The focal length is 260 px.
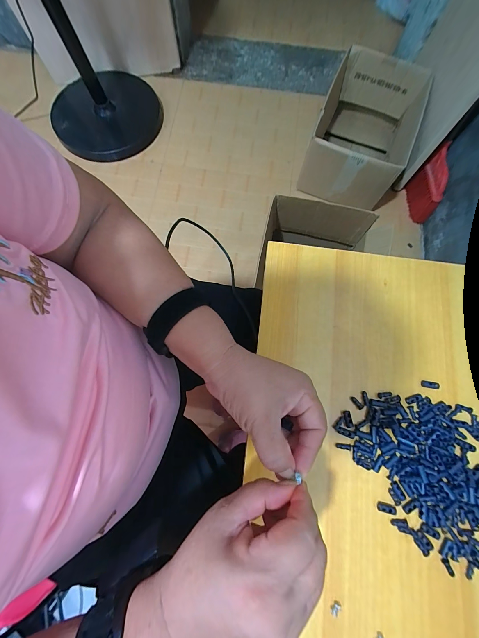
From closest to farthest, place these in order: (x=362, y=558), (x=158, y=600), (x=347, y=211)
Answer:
(x=158, y=600) < (x=362, y=558) < (x=347, y=211)

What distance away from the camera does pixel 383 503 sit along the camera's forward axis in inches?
11.09

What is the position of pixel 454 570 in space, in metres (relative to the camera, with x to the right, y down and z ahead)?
(0.223, 0.261, 0.266)

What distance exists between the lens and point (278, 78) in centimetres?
102.8

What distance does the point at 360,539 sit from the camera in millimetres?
273

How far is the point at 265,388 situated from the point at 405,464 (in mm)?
212

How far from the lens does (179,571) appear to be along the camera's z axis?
0.166 meters

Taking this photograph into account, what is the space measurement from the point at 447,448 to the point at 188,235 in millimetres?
831

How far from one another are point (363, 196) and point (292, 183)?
10.31 inches

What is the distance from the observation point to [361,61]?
0.824 meters

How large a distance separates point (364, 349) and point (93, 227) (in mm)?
324

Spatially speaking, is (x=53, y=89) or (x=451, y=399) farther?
(x=53, y=89)

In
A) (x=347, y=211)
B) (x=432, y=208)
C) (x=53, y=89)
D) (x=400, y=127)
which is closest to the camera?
(x=347, y=211)

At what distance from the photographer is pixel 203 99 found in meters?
1.006

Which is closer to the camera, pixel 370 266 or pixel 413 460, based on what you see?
pixel 413 460

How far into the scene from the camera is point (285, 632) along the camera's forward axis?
0.136 metres

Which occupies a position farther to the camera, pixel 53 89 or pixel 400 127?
pixel 53 89

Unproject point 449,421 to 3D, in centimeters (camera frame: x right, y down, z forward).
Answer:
(24.6, 12.0, 30.0)

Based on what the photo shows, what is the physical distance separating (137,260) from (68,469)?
162 millimetres

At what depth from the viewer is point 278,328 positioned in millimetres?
330

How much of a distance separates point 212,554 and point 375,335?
284 millimetres

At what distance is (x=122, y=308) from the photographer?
240mm

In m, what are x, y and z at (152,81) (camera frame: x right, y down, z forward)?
(-0.342, -0.934, 1.007)
